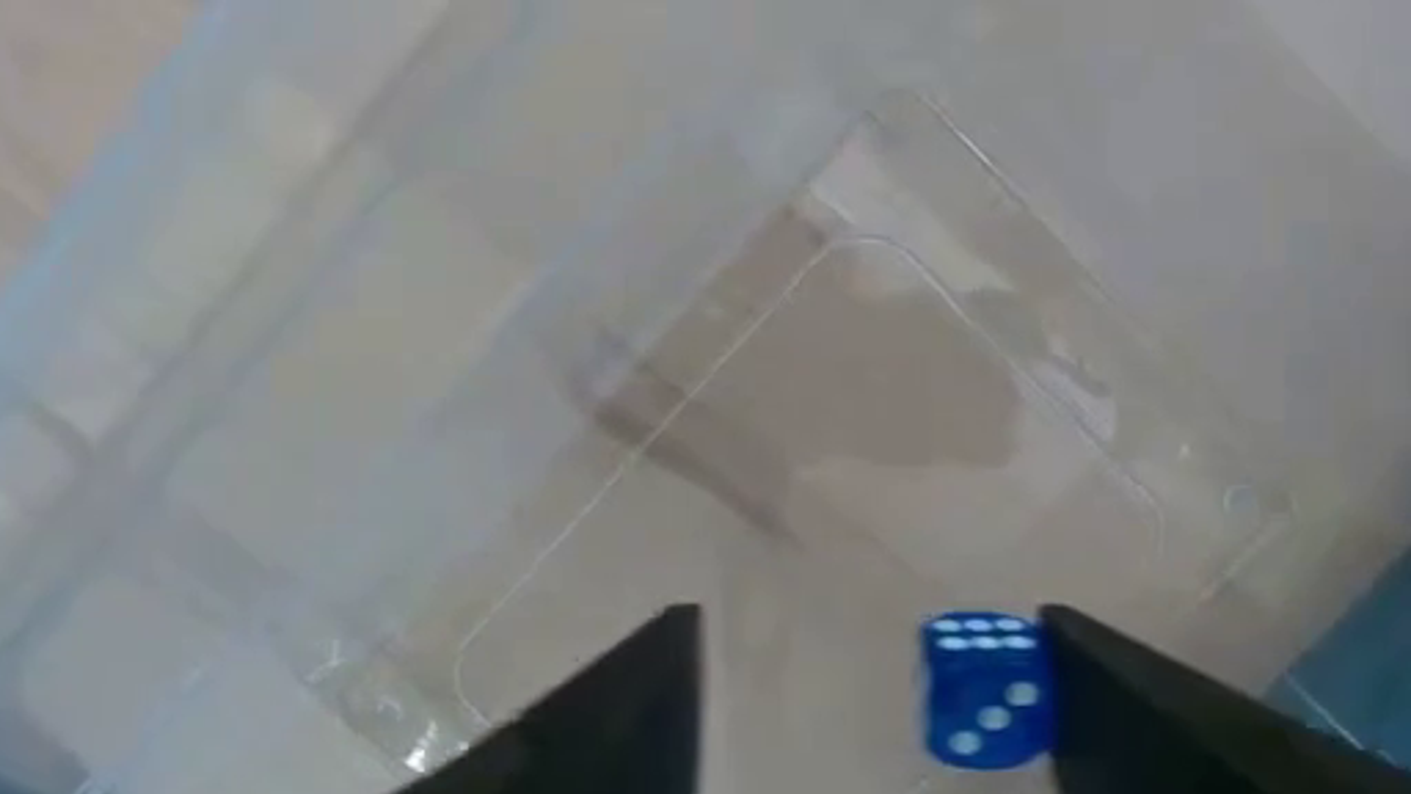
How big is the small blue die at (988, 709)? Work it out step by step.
Physical span ≈ 1.7 cm
Endpoints: (985, 614), (991, 769)
Span in pixels = sqrt((991 - 985)^2 + (769 - 614)^2) = 155 px
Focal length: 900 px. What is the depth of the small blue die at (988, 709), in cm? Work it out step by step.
Depth = focal length * physical span / span in pixels = 900 * 1.7 / 155 = 9.9 cm
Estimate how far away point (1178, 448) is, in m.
0.210
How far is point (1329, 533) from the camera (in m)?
0.217
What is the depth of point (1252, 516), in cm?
21.5
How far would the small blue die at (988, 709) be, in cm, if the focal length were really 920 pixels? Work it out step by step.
Depth = focal length * physical span / span in pixels = 920 * 1.7 / 155 = 10.1 cm
